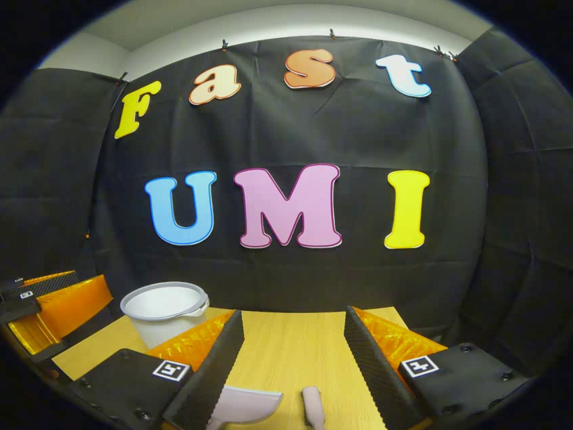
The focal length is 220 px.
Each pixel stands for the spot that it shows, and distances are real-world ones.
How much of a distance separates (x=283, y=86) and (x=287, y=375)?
2.304 feet

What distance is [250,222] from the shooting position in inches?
19.53

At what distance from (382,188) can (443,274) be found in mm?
315

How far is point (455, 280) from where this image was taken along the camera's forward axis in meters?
0.435

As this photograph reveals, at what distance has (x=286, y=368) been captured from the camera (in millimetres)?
291

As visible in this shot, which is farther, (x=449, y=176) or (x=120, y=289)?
(x=120, y=289)

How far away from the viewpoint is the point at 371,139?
0.442 meters

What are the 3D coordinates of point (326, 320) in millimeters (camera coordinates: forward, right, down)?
(454, 95, 286)

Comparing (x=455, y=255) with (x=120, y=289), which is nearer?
(x=455, y=255)

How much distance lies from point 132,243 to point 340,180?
2.149 feet

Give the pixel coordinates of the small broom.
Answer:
[315, 414]

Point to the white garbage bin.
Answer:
(164, 309)

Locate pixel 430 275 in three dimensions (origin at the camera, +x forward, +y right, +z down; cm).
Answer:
(44.6, 37.3, 17.1)

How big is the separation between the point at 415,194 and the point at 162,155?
66.9 centimetres

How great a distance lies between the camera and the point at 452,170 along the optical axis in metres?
0.417

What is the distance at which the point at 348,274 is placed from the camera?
18.67 inches

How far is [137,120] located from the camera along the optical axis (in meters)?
0.519

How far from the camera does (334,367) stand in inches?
11.20
